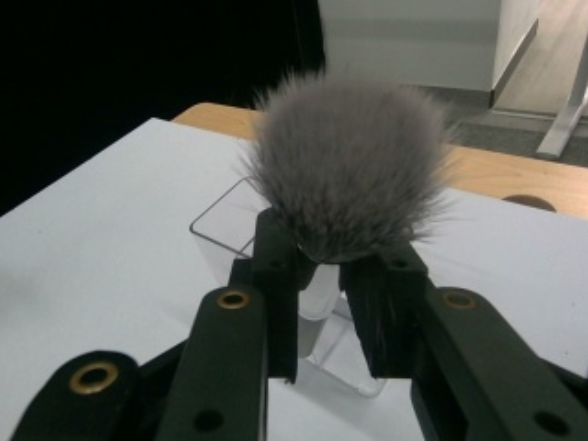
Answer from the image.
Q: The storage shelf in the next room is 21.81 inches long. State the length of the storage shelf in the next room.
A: 21.81 inches
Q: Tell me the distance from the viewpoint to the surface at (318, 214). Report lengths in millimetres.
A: 76 mm
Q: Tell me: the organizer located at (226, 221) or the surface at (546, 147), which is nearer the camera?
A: The organizer located at (226, 221)
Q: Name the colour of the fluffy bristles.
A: Grey
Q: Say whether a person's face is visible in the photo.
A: No, it isn't.
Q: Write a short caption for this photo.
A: A robotic gripper holds a fluffy brush above a clear plastic container on a white surface.
